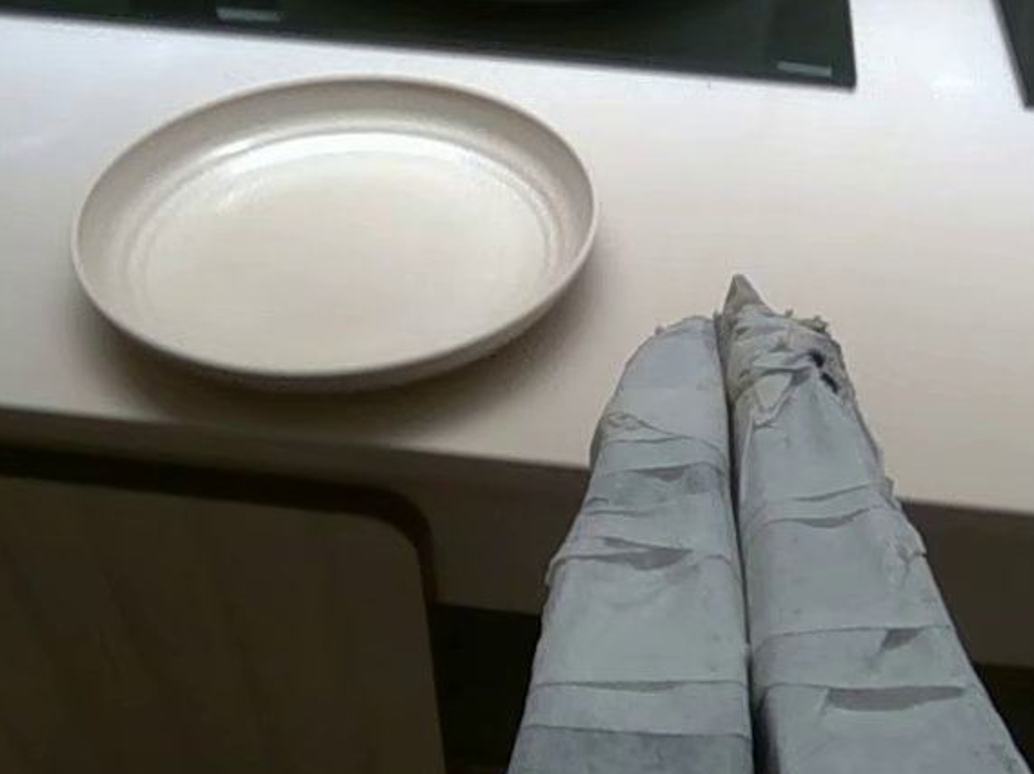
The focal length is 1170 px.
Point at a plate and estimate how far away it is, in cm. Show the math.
Pixel: (337, 229)
Edges: (75, 233), (595, 233)
Apparent size = 595 − 75 = 520 px
Physical size ≈ 19.8 cm
Depth = focal length × physical size / apparent size = 1170 × 19.8 / 520 = 44.5 cm
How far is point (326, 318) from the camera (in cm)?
43.7
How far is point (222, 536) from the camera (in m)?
0.43
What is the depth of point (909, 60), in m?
0.61
